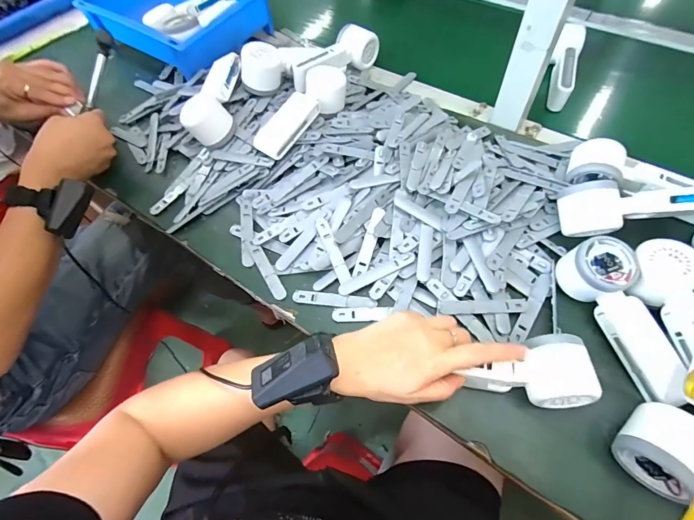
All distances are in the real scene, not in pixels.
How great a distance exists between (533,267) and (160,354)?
74.0cm

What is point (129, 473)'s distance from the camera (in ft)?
0.868

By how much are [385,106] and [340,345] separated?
1.244ft

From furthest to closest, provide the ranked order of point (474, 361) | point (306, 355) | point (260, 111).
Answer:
point (260, 111) → point (474, 361) → point (306, 355)

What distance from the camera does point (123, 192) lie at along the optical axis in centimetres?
52.5

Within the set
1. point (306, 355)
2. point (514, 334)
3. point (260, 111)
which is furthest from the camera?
point (260, 111)

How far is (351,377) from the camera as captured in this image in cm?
29.7

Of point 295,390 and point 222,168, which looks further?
point 222,168

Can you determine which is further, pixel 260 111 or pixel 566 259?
pixel 260 111

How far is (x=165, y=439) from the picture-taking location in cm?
29.9

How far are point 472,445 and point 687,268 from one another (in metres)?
0.272

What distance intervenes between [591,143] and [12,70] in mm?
821

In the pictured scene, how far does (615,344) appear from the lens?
35.9cm

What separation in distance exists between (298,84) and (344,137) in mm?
147

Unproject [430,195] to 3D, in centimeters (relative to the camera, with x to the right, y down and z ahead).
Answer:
(10.1, -7.8, 43.3)

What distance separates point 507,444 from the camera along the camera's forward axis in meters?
0.335

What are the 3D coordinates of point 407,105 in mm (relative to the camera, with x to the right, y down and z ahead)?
(91, -233, 537)

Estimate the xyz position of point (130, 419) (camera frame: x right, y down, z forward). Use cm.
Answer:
(-17.7, 13.0, 29.1)

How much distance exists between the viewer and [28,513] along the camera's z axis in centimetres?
19.4

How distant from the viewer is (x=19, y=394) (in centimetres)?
53.9

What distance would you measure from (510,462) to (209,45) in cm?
73.3

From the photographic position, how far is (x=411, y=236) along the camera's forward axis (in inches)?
16.67

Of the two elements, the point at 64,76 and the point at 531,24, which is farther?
the point at 64,76
